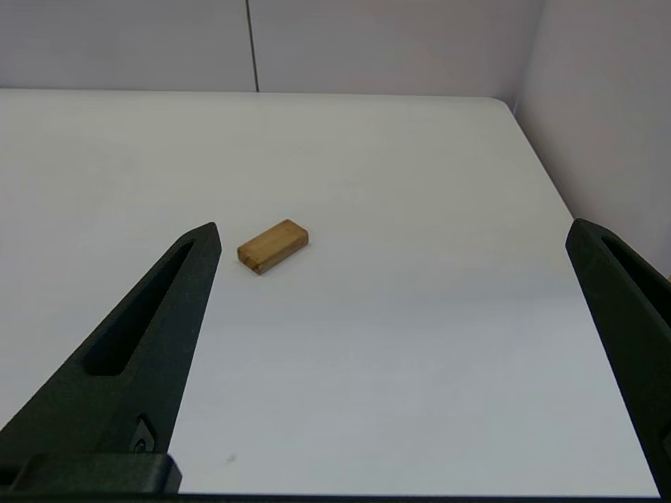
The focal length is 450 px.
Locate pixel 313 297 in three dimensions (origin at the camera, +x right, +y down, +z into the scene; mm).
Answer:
(-17, 38, 366)

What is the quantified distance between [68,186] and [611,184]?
0.56 m

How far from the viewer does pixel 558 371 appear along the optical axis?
12.15 inches

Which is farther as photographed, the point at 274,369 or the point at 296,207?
the point at 296,207

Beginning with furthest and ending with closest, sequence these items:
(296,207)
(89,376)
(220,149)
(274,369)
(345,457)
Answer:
(220,149)
(296,207)
(274,369)
(345,457)
(89,376)

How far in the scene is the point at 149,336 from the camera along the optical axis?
86mm

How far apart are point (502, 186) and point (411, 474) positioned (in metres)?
0.35

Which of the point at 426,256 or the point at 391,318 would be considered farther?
the point at 426,256

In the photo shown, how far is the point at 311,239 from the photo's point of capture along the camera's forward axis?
0.42 m

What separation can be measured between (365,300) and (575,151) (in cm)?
31.8

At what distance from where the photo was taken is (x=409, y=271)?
0.39 metres

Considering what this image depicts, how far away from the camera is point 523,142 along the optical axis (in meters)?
0.58

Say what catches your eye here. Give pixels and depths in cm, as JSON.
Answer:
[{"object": "rectangular block", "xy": [272, 246], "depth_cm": 39.6}]

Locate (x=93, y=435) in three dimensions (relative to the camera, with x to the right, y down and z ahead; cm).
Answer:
(-3.5, 2.7, 6.5)

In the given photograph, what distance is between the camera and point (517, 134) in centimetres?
59.9

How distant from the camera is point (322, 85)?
0.68 meters

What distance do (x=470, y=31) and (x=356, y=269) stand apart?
0.42 m

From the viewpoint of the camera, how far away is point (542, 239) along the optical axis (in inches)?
16.67
